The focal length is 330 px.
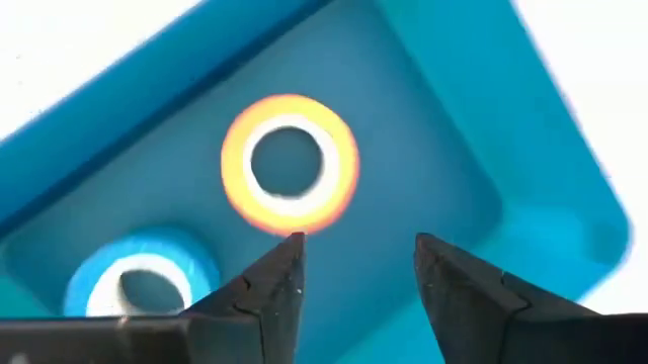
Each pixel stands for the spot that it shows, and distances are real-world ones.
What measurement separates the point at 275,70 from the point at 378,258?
0.369 ft

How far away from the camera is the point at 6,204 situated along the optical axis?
0.126 metres

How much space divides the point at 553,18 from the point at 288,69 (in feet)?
0.517

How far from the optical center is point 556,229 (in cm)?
16.7

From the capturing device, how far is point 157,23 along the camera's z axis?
149mm

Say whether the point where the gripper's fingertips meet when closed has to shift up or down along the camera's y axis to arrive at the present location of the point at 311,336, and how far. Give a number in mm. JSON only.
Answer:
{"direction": "down", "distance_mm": 65}

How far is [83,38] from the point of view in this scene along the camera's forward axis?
145 millimetres

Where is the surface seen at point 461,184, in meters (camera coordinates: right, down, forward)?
(0.076, 0.000, 0.185)

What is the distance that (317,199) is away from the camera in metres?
0.144

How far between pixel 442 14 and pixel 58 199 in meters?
0.190

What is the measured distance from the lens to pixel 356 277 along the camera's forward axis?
0.181 metres

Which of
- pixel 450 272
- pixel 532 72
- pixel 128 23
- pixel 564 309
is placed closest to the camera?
pixel 564 309

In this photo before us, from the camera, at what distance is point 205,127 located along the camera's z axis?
6.11 inches

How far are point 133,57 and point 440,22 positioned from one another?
0.412ft

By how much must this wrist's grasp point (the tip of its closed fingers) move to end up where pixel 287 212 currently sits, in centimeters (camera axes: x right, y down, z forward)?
(-2.7, -0.7, 3.2)

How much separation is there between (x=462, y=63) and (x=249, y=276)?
0.137m

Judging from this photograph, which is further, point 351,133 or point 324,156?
point 351,133

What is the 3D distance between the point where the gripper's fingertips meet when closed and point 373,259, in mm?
77

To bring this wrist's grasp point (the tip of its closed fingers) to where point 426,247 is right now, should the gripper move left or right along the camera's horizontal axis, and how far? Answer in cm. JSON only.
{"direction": "right", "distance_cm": 1.9}

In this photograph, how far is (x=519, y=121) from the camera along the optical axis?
5.83 inches

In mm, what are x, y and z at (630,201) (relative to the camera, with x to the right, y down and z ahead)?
(198, 11, 212)

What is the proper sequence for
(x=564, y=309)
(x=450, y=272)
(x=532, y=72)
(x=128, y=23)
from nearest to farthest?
(x=564, y=309)
(x=450, y=272)
(x=532, y=72)
(x=128, y=23)

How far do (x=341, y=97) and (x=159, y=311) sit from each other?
0.462 feet

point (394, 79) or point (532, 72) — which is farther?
point (394, 79)

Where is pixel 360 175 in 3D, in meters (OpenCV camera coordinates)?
(0.018, -0.005, 0.174)

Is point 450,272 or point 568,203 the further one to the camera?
point 568,203

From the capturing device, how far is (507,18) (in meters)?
0.120
